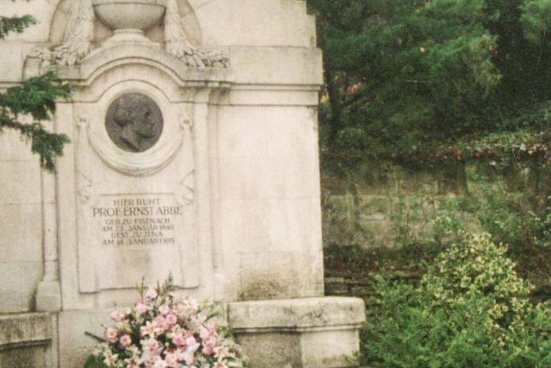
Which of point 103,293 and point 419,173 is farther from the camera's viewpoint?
point 419,173

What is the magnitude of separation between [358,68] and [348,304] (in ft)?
11.0

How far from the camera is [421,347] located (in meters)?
9.11

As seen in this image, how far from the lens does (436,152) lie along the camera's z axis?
12.2 meters

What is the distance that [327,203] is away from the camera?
11.7 meters

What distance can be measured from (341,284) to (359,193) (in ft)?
4.64

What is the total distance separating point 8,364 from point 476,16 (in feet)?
20.8

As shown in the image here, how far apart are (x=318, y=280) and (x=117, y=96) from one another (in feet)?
7.56

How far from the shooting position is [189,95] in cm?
927

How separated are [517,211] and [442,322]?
3.15 m

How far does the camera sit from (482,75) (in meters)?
11.8

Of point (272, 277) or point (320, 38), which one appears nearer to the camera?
point (272, 277)

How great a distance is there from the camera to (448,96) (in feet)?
41.5

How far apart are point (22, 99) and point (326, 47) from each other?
5.54 m

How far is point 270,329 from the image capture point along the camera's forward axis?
30.3ft

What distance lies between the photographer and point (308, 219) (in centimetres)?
955

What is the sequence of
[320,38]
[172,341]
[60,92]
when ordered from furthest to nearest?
1. [320,38]
2. [172,341]
3. [60,92]

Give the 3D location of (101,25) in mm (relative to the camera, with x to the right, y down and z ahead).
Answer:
(-1412, -1295, 9236)

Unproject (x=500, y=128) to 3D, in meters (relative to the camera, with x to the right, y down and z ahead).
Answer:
(3.12, -0.78, 15.10)

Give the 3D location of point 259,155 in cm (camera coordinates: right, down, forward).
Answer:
(-13, -24, 950)

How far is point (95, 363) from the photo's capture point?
340 inches

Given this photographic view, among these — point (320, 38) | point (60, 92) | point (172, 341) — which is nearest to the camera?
point (60, 92)

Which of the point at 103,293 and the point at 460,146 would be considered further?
the point at 460,146
